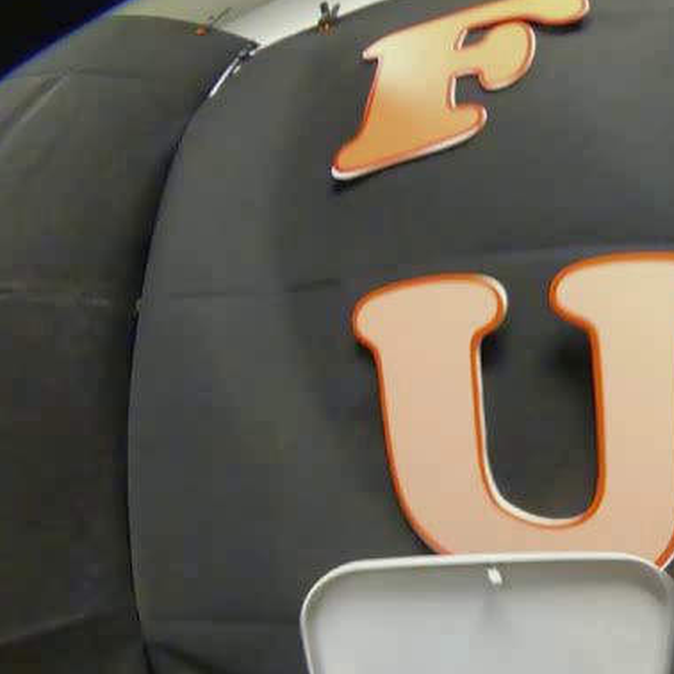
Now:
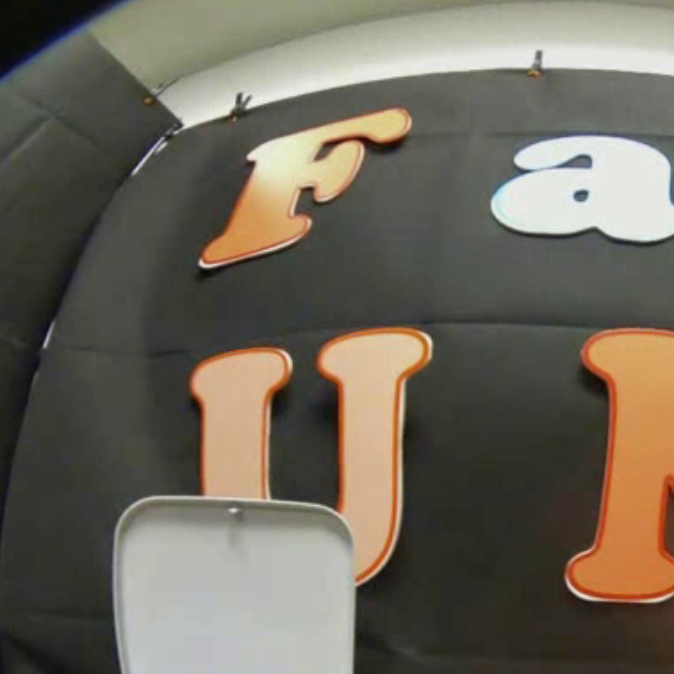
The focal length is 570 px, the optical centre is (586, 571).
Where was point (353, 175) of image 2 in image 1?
[529, 59]
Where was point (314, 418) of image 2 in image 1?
[548, 369]
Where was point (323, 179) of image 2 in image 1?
[486, 64]
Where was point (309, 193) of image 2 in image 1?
[471, 81]
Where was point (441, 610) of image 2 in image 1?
out of view
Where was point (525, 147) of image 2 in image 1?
out of view
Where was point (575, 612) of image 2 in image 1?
out of view
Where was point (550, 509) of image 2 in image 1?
out of view
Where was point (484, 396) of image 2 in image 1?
out of view
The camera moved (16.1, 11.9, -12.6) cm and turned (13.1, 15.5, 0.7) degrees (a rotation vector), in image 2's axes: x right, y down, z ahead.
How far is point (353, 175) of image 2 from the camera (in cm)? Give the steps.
Match in image 1: (529, 59)
Lens distortion: too large to triangulate
Estimated depth ≈ 59.4 cm
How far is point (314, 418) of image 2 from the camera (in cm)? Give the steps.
Match in image 1: (548, 369)
Lens distortion: too large to triangulate
Estimated depth ≈ 60.8 cm
